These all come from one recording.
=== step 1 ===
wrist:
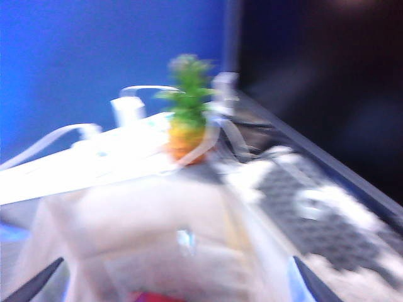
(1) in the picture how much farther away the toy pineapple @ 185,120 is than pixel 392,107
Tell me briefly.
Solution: Something like 252 mm.
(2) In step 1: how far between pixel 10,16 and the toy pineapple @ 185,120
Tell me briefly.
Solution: I'd say 314 mm.
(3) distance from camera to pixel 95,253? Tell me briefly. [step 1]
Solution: Roughly 437 mm.
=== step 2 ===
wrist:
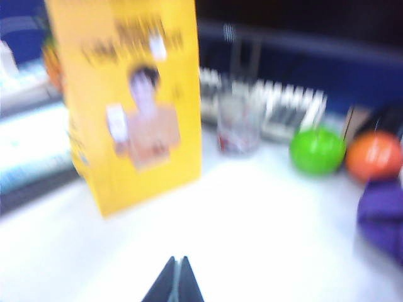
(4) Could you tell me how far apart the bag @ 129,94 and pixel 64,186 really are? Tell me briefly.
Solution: Roughly 200 mm in a straight line.
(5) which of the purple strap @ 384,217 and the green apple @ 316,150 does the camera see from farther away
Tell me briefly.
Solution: The green apple is farther.
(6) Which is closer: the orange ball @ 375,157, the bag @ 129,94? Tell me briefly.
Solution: Going with the bag.
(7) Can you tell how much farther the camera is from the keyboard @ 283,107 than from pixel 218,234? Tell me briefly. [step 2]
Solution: 201 mm farther.
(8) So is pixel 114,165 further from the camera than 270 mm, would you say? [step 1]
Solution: yes
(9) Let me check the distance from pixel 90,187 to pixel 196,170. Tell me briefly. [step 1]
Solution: Best guess: 204 mm.
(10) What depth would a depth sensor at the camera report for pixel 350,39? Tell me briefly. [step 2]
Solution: It's 425 mm away.
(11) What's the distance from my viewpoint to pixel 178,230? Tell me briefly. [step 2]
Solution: It's roughly 359 mm from the lens.
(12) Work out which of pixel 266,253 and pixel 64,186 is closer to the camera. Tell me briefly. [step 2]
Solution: Pixel 266,253.
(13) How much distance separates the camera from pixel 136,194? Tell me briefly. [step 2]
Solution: 377 mm or so.
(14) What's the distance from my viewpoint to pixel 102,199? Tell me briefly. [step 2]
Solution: Estimated at 349 mm.
